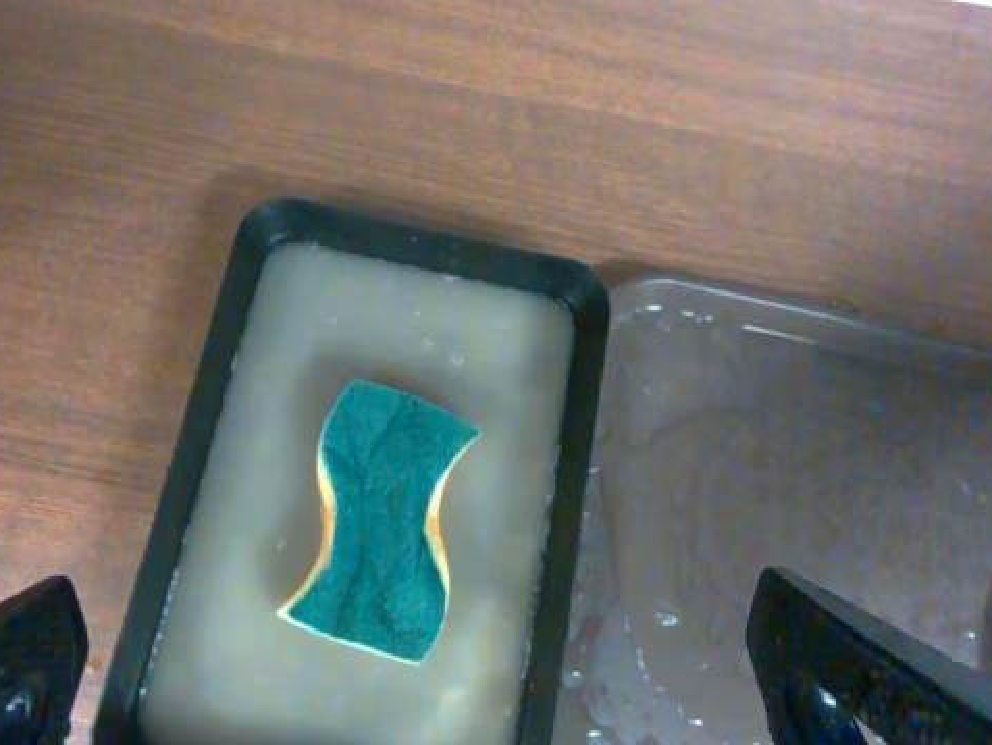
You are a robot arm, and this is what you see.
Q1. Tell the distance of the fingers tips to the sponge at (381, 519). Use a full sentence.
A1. The sponge at (381, 519) sits 21.4 centimeters from the gripper's fingertips.

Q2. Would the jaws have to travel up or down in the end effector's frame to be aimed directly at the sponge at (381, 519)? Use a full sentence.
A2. For pointing at the sponge at (381, 519), the required vertical shift in the gripper frame is down.

